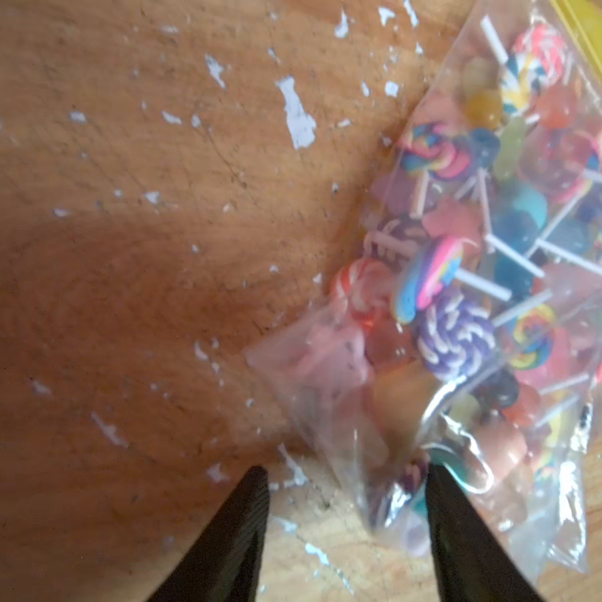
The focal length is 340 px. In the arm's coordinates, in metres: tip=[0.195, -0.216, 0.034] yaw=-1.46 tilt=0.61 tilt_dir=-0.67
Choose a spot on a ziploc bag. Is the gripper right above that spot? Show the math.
Ziploc bag: pixel (468, 329)
Going straight down, the gripper lands at: (330, 466)
Gap right in the picture ≈ 0.037 m
Gap up in the picture ≈ 0.039 m
Picture right, in the arm's axes = (cos(yaw), sin(yaw)) = (cos(-1.46), sin(-1.46)) = (0.111, -0.994)
Picture up, in the arm's axes = (-sin(yaw), cos(yaw)) = (0.994, 0.111)
Move = gap right · picture right + gap up · picture up = 0.037 · (0.111, -0.994) + 0.039 · (0.994, 0.111) = (0.043, -0.032) m
Goal = tip + move = (0.195, -0.216) + (0.043, -0.032) = (0.238, -0.248) m
Length of the move = √(0.043² + (-0.032)²) = 0.054 m
Lined up (within 0.02 m)? 0.054 ≥ 0.02, so no
